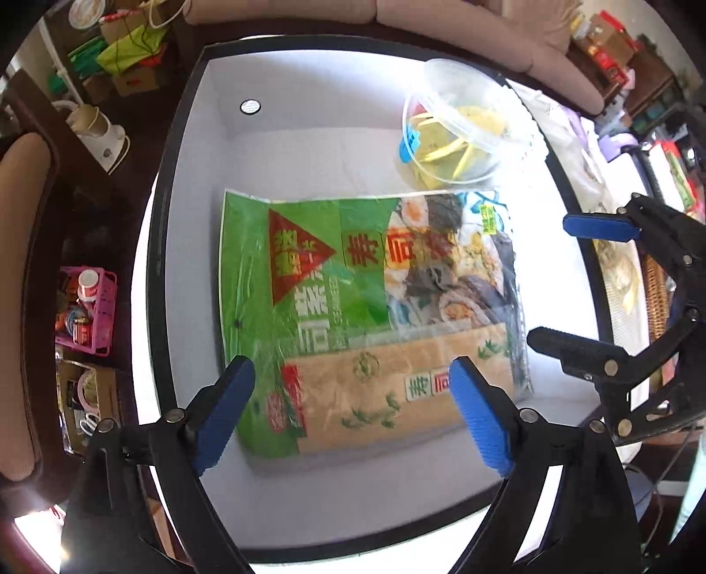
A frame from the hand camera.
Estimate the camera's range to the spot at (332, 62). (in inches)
6.9 in.

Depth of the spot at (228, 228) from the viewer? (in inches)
7.5 in from the camera.

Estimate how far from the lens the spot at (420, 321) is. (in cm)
Its depth is about 21.8 cm.

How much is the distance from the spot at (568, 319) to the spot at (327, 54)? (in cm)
Just about 29.2 cm.

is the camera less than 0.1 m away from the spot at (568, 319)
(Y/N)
N

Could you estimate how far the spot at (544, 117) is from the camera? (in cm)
That's 18.7 cm.

